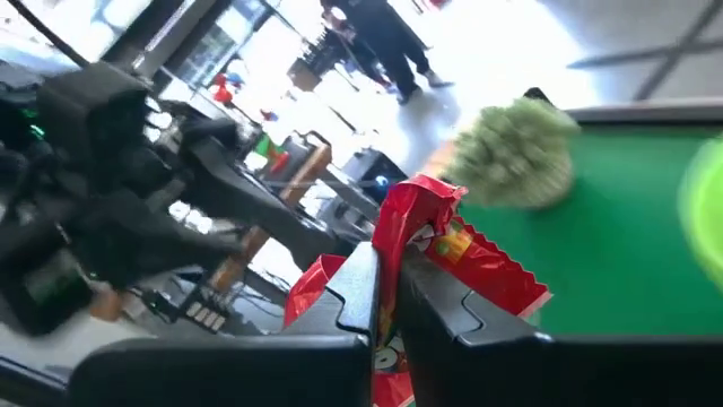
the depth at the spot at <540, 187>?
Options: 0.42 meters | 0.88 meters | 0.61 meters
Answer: 0.42 meters
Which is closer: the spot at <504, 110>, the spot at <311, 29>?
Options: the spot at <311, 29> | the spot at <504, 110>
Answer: the spot at <504, 110>
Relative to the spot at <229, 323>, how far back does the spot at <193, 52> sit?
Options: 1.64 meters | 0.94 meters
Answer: 1.64 meters
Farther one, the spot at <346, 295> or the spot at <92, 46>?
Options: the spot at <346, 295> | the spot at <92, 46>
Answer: the spot at <92, 46>
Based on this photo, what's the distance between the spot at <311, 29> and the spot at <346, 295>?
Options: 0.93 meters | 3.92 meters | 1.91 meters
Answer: 3.92 meters
